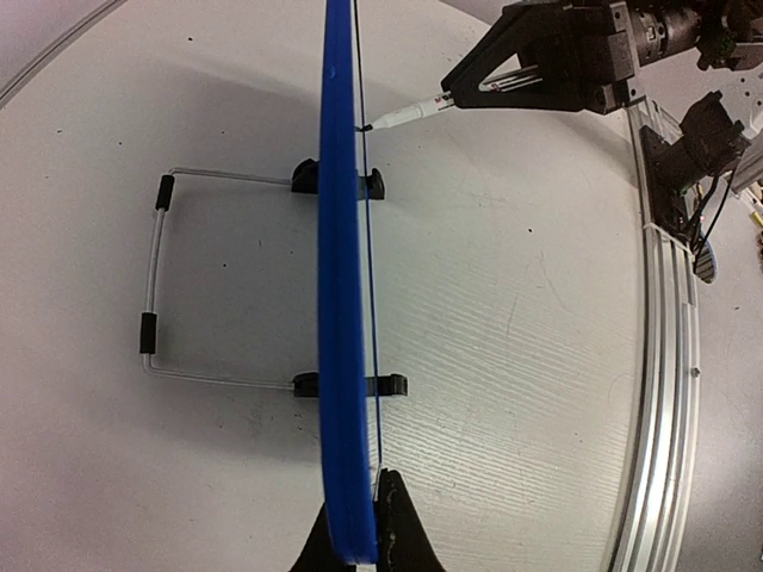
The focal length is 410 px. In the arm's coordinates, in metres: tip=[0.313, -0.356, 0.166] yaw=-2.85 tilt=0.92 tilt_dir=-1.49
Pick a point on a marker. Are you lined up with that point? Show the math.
Marker: at (520, 78)
Going straight down, the gripper lands at: (307, 468)
Gap right in the image: about 0.094 m
Gap up in the image: about 0.204 m
Image right, in the arm's axes = (cos(yaw), sin(yaw)) = (cos(-2.85), sin(-2.85)) = (-0.958, -0.287)
Image up, in the arm's axes = (-sin(yaw), cos(yaw)) = (0.287, -0.958)
Move = gap right * image right + gap up * image up = 0.094 * (-0.958, -0.287) + 0.204 * (0.287, -0.958) = (-0.032, -0.222) m
New position = tip + move = (0.313, -0.356) + (-0.032, -0.222) = (0.281, -0.578) m
Distance to move = sqrt((-0.032)^2 + (-0.222)^2) = 0.224 m
Lined up (within 0.02 m)? 0.224 >= 0.02, so no
